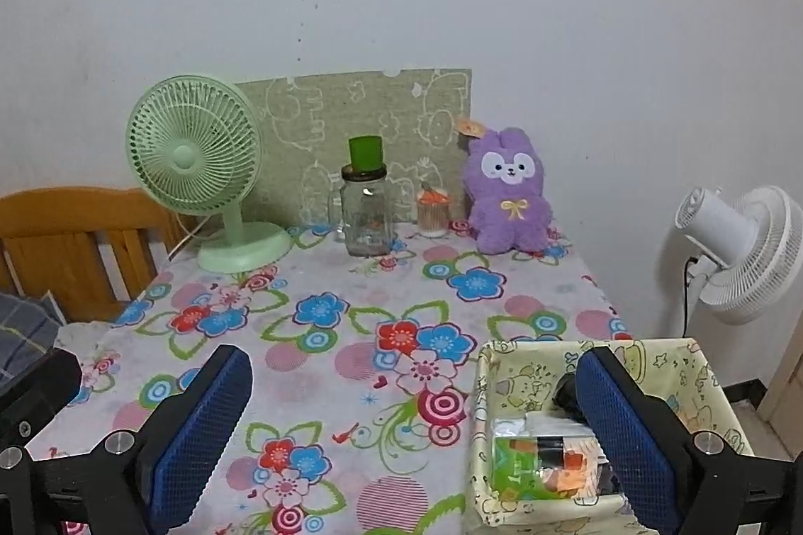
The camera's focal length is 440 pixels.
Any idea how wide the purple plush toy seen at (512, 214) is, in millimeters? To grasp the purple plush toy seen at (512, 214), the gripper must open about 120 millimeters.
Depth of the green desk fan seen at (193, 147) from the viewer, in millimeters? The estimated depth of the green desk fan seen at (193, 147) from the camera is 542 millimeters.
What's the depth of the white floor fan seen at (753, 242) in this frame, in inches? The white floor fan seen at (753, 242) has a depth from the camera of 25.0 inches.
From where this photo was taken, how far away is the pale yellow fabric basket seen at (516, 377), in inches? The pale yellow fabric basket seen at (516, 377) appears at a camera distance of 13.7 inches.
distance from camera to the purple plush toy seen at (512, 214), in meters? Seen from the camera, the purple plush toy seen at (512, 214) lies at a depth of 0.682 meters.
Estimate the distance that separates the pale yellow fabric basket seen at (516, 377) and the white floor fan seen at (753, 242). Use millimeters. The estimated distance from the white floor fan seen at (753, 242) to the pale yellow fabric basket seen at (516, 377) is 626 millimeters.
